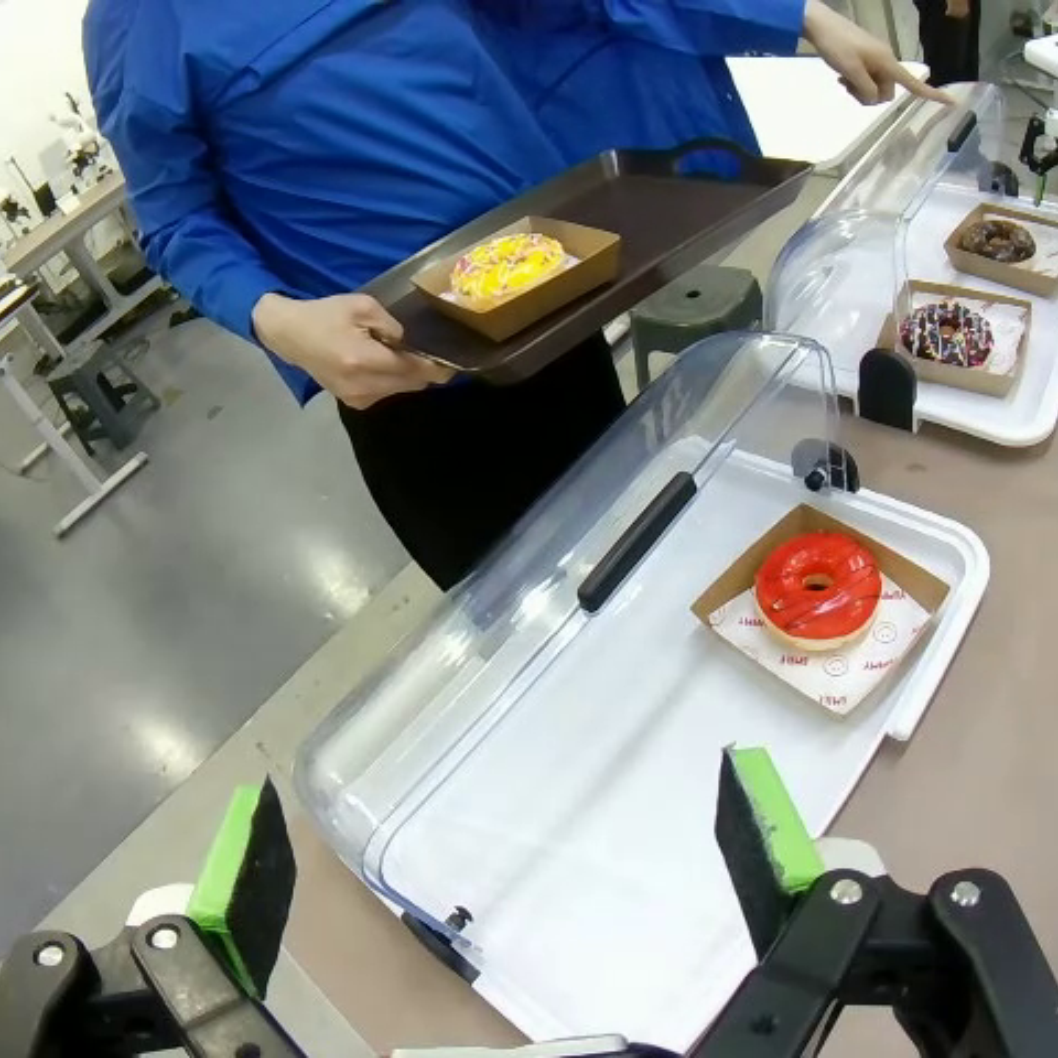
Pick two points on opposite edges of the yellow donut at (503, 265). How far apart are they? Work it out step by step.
Real size ≈ 9.3 cm
Edges: (449, 281), (562, 249)
Apparent size = √((562 − 449)² + (281 − 249)²) = 117 px
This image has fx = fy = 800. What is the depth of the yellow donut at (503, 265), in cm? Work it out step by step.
Depth = focal length × real size / apparent size = 800 × 9.3 / 117 = 63.6 cm
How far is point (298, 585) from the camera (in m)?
2.207
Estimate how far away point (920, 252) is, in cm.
77.2
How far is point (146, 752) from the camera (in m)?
1.963
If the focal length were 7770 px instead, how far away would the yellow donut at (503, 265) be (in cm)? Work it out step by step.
Depth = focal length × real size / apparent size = 7770 × 9.3 / 117 = 617.6 cm
